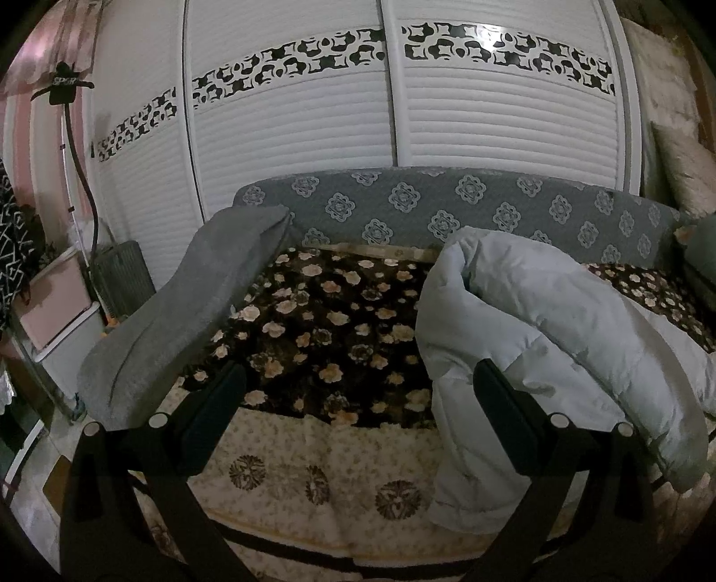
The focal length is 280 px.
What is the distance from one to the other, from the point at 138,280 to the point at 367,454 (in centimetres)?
190.8

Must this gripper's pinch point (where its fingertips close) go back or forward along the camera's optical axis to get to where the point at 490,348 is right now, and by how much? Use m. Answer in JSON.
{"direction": "forward", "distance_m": 0.110}

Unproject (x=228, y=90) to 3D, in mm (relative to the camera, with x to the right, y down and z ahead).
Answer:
(-552, -857, 874)

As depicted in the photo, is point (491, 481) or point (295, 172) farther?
point (295, 172)

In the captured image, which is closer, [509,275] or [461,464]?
[461,464]

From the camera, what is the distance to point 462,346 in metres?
0.267

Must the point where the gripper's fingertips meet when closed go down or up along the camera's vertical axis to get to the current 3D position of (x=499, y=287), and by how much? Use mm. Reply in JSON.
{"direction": "up", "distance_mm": 36}

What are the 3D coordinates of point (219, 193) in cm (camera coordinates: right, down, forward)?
(-64.7, -44.6, 113.5)

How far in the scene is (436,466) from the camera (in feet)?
0.824

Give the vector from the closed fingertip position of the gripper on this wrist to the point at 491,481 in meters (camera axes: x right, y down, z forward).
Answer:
(0.111, 0.123, 0.035)

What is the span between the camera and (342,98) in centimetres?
82.9

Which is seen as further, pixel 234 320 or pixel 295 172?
pixel 295 172

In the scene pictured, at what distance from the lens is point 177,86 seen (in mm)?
879

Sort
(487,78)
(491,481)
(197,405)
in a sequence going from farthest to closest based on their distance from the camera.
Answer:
(487,78), (491,481), (197,405)

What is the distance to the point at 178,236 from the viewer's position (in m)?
1.327

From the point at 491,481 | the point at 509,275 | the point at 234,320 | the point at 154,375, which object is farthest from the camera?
the point at 234,320

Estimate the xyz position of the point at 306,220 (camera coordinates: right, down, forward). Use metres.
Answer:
(-0.148, -0.202, 0.800)

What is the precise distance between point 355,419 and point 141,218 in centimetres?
181.1

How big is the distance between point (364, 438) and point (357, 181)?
0.652 meters

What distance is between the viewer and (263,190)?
818 millimetres

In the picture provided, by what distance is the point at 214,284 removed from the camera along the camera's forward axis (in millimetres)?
524

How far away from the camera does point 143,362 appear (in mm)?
347

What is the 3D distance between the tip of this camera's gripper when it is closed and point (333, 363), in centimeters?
29.9

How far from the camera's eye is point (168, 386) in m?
0.348

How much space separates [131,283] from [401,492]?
76.06 inches

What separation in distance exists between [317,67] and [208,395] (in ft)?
3.644

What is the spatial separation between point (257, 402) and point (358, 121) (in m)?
0.923
